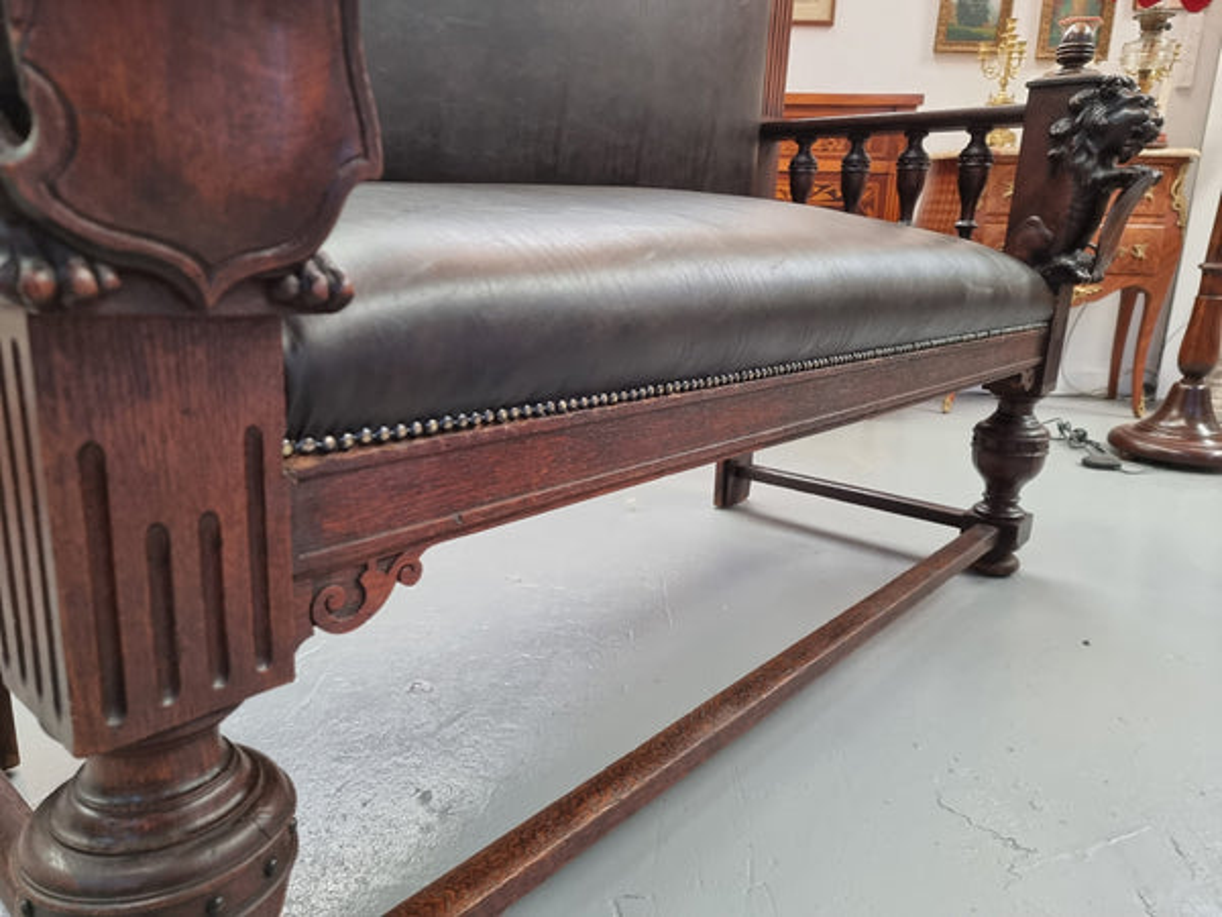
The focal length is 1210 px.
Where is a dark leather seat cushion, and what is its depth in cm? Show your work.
Location: (616, 294)
Edges: (292, 318), (1025, 270)
Apparent span = √((1025 − 292)² + (318 − 270)²) = 735 px
True span ≈ 83.8 cm
Depth = focal length × true span ÷ apparent span = 1210 × 83.8 ÷ 735 = 138.0 cm
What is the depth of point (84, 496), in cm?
96.5
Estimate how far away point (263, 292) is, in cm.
98.5
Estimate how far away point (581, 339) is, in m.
1.307
